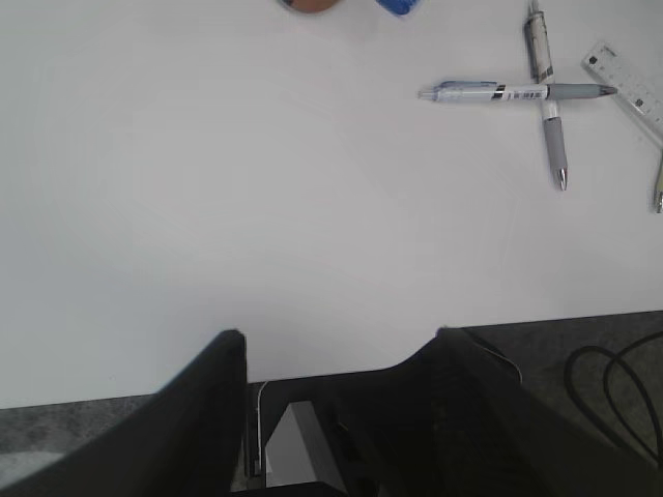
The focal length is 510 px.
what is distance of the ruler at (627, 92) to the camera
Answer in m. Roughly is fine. 0.41
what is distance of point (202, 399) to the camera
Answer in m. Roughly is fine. 0.09
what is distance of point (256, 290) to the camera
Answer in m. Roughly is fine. 0.34
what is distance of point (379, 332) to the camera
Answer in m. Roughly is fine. 0.36
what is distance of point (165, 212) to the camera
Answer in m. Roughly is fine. 0.33
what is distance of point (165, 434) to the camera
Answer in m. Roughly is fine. 0.08
